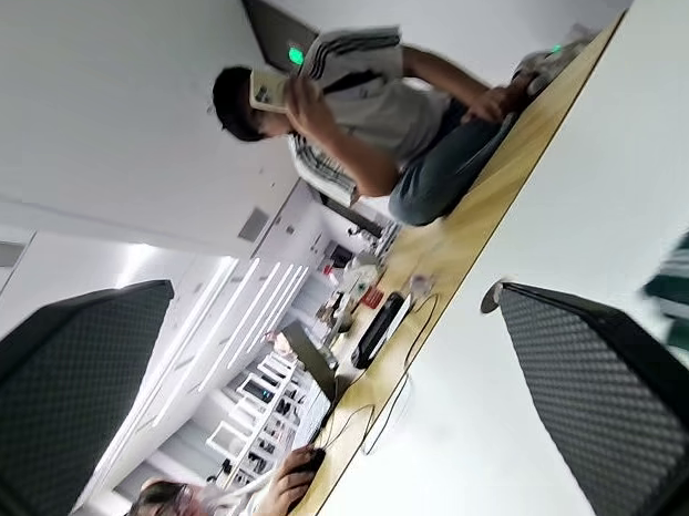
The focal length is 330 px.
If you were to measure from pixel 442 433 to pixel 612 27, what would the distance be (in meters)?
0.67

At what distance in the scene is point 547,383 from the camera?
0.07 meters

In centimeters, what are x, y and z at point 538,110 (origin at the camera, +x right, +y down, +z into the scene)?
(39.3, -29.8, 69.8)

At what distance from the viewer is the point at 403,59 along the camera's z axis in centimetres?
105.5

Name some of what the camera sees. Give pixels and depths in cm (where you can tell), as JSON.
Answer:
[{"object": "flat black box", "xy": [377, 330], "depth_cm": 76.4}, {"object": "tan wooden strip", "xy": [458, 250]}, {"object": "green-and-white striped T-shirt", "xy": [681, 280]}]

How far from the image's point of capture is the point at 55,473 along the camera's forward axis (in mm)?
50

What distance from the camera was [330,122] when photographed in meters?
0.87

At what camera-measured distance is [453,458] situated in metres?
0.27

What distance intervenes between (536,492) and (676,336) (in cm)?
11.1

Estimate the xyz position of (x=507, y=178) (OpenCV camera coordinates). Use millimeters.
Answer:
(293, -141, 612)

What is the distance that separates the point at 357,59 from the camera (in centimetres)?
105.4

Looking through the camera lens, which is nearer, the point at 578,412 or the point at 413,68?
the point at 578,412

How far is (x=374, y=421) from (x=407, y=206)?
0.61m

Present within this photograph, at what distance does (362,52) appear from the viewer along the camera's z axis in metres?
1.05

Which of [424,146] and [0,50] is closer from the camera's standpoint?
[424,146]

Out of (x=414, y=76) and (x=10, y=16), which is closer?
(x=414, y=76)

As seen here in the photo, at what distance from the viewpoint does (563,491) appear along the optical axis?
172mm

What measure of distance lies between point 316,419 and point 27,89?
6.619ft
